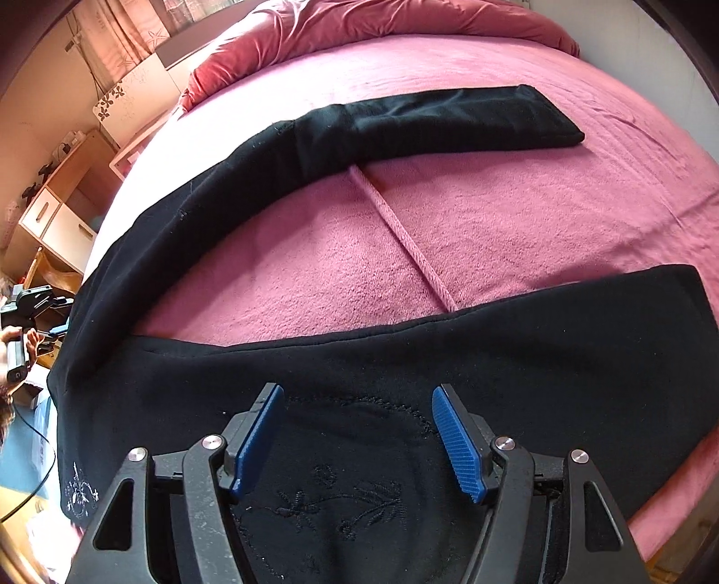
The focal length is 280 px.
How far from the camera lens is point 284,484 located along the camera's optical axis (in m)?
0.132

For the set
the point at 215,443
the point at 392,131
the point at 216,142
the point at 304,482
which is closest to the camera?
the point at 215,443

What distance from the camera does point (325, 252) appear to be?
20.9 cm

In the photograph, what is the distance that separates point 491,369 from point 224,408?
0.531 feet

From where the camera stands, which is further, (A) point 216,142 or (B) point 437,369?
(A) point 216,142

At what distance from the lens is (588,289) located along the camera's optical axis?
13.7cm

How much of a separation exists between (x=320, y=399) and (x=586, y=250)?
0.726 ft

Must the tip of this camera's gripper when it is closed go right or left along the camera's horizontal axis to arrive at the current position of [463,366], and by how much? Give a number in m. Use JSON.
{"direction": "right", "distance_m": 0.056}

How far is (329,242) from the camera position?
0.695 ft

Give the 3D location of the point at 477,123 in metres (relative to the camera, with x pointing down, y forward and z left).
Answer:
(-0.192, 0.210, -0.121)

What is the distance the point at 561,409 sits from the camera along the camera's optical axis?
11.6 cm

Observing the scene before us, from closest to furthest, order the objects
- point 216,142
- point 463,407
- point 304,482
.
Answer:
point 463,407, point 304,482, point 216,142

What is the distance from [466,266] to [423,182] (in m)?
0.093

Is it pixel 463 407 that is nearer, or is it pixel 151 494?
pixel 151 494

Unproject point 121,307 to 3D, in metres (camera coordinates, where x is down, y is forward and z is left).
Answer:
(-0.008, 0.197, 0.225)

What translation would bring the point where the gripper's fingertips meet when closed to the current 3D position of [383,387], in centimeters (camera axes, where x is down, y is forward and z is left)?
(0.2, 1.7, -1.4)

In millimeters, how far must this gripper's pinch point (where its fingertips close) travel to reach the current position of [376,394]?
20

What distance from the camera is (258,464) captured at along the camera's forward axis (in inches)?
3.13

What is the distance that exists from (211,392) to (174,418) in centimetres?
4.2

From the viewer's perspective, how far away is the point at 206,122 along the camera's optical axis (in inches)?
18.61

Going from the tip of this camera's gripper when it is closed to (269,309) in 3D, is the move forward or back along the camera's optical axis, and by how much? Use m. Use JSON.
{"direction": "forward", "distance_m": 0.066}

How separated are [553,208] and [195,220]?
0.316 m

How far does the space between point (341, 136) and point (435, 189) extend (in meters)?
0.100

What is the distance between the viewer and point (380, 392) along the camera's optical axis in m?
0.146

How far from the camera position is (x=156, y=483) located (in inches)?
2.25

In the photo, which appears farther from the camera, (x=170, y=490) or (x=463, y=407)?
(x=463, y=407)

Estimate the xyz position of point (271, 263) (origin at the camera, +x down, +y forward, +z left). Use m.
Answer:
(-0.042, 0.214, 0.068)
